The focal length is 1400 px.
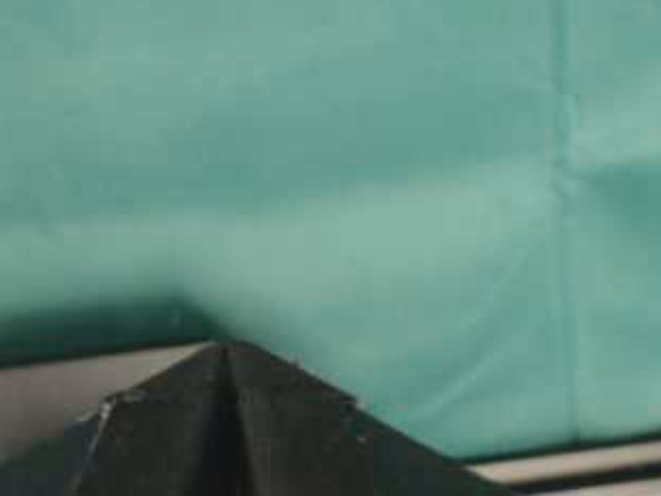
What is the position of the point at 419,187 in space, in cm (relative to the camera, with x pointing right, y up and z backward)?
(2.2, 1.5, -35.3)

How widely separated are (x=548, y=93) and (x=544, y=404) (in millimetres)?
83

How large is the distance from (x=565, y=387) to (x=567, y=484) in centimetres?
2.7

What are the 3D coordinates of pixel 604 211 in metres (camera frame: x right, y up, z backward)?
(0.069, 0.009, -0.363)

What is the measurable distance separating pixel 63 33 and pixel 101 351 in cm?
7.9

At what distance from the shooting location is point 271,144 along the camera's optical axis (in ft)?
1.133

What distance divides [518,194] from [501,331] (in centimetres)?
3.7

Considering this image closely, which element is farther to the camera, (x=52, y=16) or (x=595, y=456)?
(x=595, y=456)

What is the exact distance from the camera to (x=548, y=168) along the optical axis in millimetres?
357

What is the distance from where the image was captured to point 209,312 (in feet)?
1.160

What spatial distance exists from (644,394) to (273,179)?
0.384 feet

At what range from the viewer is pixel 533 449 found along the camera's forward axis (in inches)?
14.88

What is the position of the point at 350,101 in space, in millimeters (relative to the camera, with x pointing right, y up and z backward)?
(5, 36, -345)

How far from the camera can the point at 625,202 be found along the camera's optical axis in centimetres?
36.3

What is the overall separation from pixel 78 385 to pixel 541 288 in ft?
0.399

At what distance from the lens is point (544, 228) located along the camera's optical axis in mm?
362

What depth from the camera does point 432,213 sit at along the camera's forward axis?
1.168 ft

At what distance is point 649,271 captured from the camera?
1.211 ft

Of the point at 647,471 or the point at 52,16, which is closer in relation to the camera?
the point at 52,16

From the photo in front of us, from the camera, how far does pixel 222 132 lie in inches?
13.49
